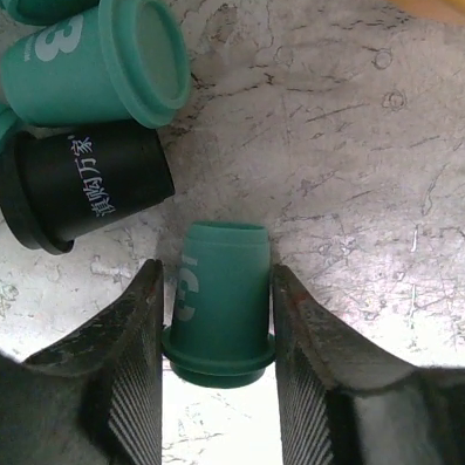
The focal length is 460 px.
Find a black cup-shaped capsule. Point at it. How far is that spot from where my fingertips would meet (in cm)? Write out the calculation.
Where the fingertips would meet: pixel (211, 273), depth ≈ 15.0 cm
Black cup-shaped capsule: pixel (68, 184), depth ≈ 11.9 cm
Forward = object depth - fingertip depth = 11.9 - 15.0 = -3.1 cm
Right of the fingertips ≈ -3.6 cm
Down from the fingertips ≈ -2.7 cm
Distance = √(forward² + right² + down²) = √((-3.1)² + (-3.6)² + (-2.7)²) = 5.5 cm
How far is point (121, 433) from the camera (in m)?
0.07
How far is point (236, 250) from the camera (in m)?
0.13
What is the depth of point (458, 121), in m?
0.14
